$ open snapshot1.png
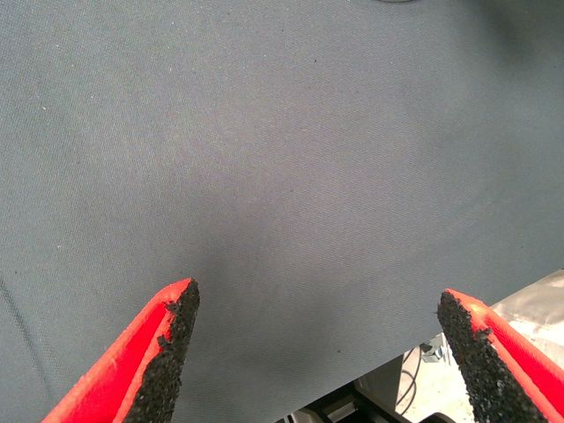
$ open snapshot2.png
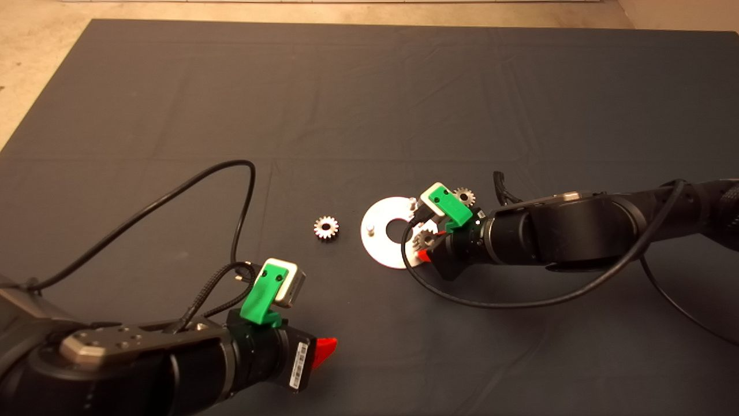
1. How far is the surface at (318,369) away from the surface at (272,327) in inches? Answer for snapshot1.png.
1.6 in
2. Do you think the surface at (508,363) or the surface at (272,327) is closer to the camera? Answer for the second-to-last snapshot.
The surface at (508,363)
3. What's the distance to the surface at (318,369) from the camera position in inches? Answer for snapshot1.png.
7.8 in
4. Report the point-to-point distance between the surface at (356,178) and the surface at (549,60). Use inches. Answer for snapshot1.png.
6.8 in
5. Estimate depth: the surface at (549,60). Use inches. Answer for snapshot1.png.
9.4 in
